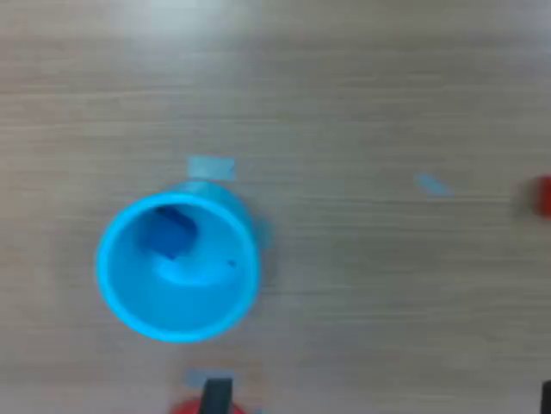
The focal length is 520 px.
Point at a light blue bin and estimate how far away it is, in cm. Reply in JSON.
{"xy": [178, 278], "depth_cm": 39.9}
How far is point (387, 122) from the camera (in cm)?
36.7
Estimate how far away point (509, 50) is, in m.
0.352
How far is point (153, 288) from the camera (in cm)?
38.0
